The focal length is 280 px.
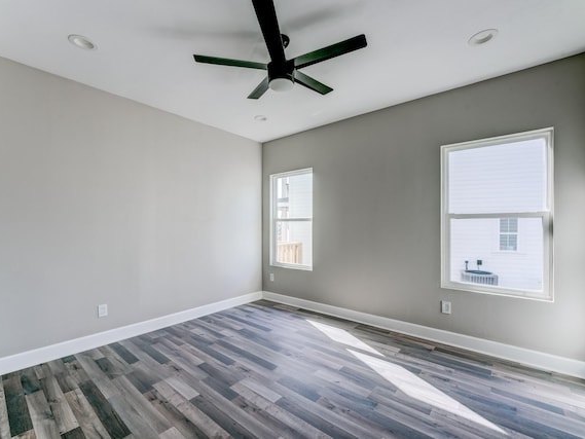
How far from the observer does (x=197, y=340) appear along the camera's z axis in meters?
3.20

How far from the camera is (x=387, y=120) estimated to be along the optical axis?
11.8 feet

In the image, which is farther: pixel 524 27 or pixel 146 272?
pixel 146 272

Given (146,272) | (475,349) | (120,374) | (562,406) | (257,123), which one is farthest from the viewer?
(257,123)

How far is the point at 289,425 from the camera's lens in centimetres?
189

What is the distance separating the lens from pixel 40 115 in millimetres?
2728

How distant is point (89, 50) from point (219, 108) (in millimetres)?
1427

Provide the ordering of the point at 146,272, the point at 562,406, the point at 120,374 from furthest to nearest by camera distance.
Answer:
the point at 146,272
the point at 120,374
the point at 562,406

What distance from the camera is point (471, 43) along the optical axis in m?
2.36

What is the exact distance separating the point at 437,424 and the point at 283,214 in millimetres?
3543

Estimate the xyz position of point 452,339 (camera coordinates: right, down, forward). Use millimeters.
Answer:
(1726, 1297, 3081)

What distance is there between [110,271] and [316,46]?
3138 mm

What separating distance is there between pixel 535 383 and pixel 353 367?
1.47 metres

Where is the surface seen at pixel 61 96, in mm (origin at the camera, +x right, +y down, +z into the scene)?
(-2337, -1244, 2846)

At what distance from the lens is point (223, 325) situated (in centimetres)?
368

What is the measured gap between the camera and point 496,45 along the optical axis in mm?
2380

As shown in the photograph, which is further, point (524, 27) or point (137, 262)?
point (137, 262)

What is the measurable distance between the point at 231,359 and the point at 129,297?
1505 millimetres

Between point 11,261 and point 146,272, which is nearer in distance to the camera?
point 11,261

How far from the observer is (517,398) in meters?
2.18

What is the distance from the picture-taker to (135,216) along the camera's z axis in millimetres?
3411

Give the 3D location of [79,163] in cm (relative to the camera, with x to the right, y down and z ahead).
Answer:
(-224, -58, 297)

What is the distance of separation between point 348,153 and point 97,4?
299cm
